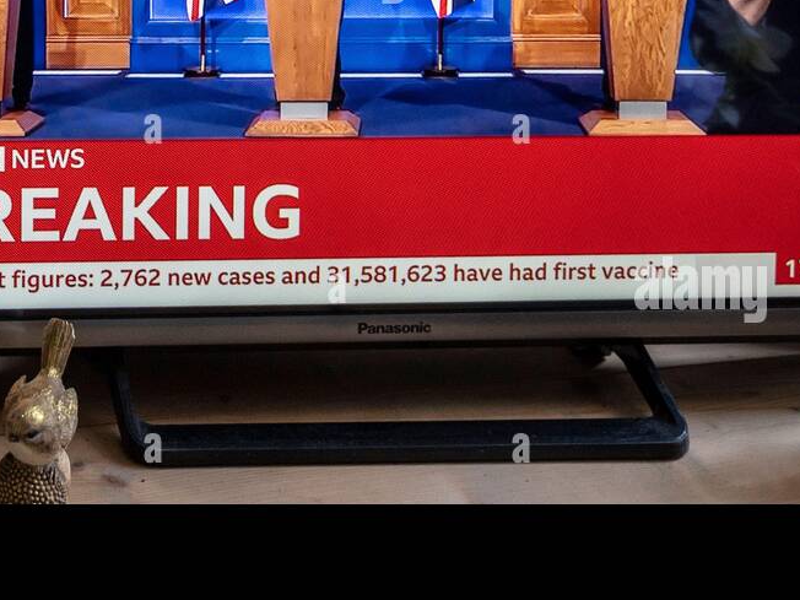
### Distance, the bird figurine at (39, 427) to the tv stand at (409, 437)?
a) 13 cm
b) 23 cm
b

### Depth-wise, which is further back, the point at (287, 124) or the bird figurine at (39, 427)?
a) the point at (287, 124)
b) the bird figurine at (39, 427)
a

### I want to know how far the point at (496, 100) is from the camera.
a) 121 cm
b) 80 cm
a

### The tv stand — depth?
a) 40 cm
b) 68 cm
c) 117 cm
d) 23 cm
c

